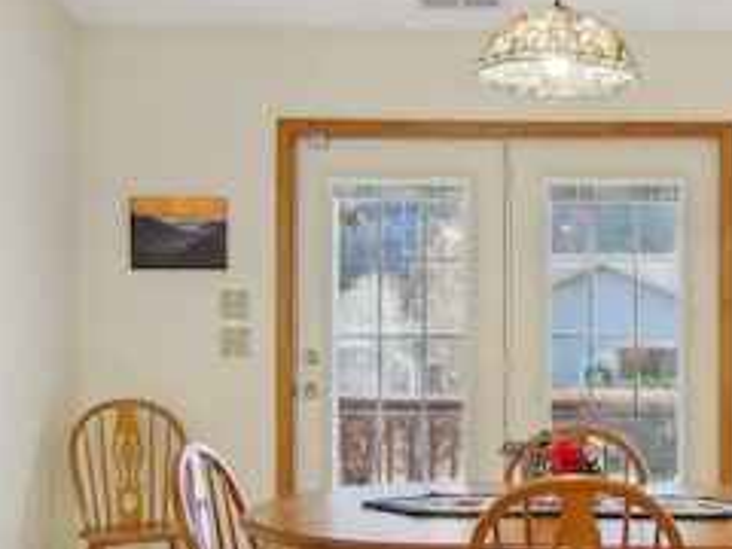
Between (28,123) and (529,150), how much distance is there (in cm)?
187

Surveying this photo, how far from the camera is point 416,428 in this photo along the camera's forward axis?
15.7 ft

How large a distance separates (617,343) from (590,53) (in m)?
2.23

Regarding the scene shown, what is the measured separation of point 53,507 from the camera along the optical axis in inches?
189

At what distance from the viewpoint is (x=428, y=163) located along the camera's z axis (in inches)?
189

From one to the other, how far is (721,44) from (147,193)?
2.39 m

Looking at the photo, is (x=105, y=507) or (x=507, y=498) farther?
(x=105, y=507)

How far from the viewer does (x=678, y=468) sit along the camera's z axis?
4.60m

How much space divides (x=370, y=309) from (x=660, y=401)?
1234 millimetres

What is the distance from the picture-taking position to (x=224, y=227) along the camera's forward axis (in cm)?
486

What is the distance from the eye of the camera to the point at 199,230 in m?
4.86

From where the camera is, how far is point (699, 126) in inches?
180

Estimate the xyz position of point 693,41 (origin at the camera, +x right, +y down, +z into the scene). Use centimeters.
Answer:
(132, -95, 460)

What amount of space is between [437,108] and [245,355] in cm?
126

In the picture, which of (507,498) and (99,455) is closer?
(507,498)

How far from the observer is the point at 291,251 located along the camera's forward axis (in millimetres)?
4850

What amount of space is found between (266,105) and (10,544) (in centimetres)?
190

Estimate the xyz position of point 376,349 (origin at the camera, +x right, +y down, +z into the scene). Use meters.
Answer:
(0.05, 0.30, 4.81)

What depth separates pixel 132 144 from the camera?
16.3 feet

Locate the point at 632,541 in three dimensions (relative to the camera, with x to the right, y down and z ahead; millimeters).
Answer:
(553, 556, 2371)
